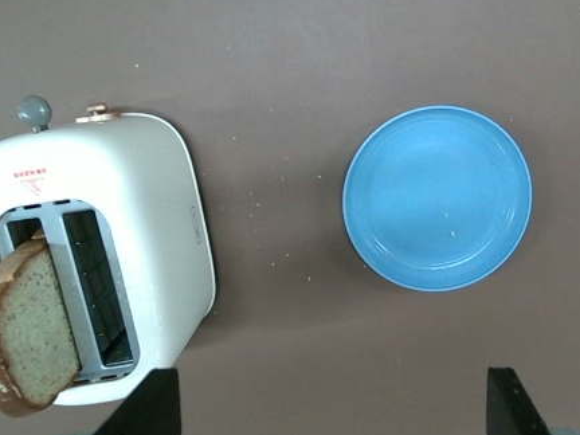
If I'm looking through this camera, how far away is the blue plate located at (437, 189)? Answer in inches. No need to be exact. Roughly 22 in from the viewpoint.
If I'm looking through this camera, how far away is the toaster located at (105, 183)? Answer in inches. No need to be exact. Roughly 15 in from the viewpoint.
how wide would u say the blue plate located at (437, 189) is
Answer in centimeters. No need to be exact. I'd put it at 20 cm.
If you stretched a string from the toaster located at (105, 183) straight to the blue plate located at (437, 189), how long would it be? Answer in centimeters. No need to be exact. Roughly 32 cm in a straight line.
